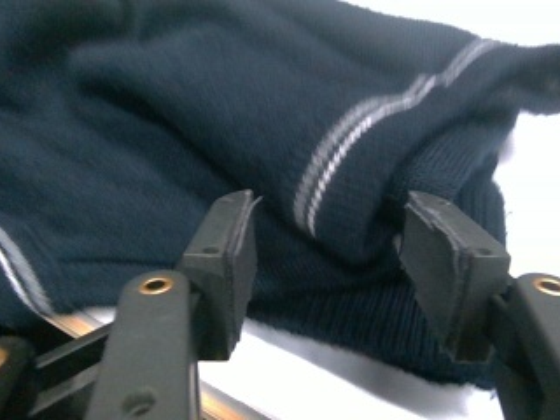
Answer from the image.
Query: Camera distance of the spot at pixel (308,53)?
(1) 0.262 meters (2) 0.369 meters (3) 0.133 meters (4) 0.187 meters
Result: 3
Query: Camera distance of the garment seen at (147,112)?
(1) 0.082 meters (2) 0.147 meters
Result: 2
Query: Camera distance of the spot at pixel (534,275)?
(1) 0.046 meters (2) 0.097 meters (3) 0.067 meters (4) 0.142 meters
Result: 3
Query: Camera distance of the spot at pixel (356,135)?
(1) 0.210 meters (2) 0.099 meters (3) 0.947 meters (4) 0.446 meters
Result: 2
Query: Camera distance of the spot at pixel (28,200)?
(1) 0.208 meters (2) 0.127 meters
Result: 2
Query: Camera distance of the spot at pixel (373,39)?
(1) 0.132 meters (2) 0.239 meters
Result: 1
